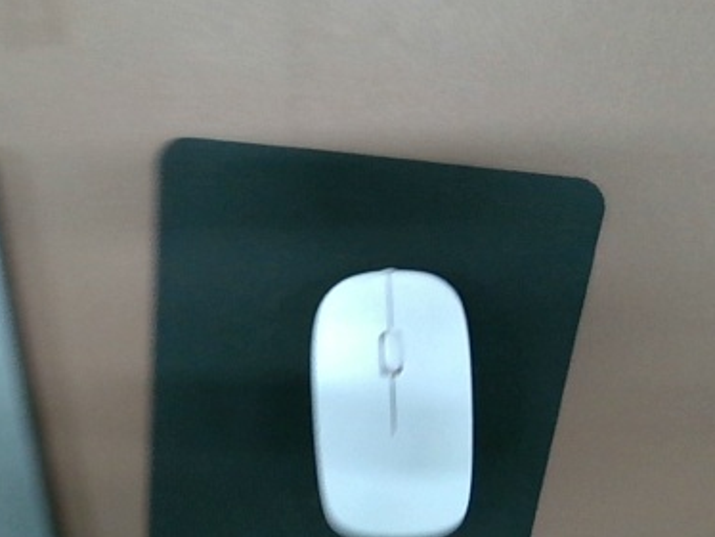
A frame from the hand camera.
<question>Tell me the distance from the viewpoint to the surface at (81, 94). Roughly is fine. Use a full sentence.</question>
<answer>Along the camera's viewing axis, the surface at (81, 94) is 26 cm out.</answer>
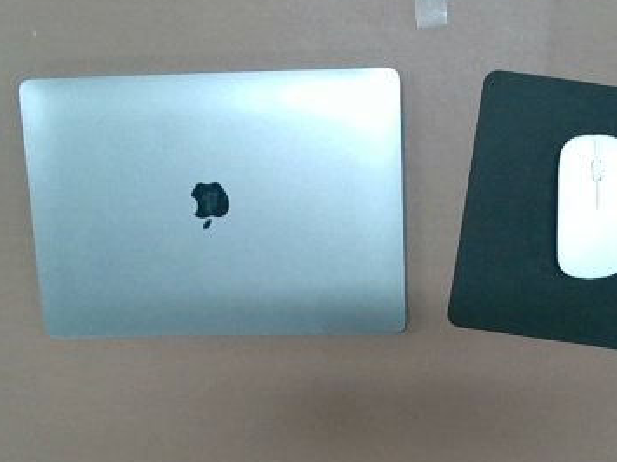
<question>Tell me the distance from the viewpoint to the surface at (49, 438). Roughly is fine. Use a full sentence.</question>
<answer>Along the camera's viewing axis, the surface at (49, 438) is 61 cm out.</answer>
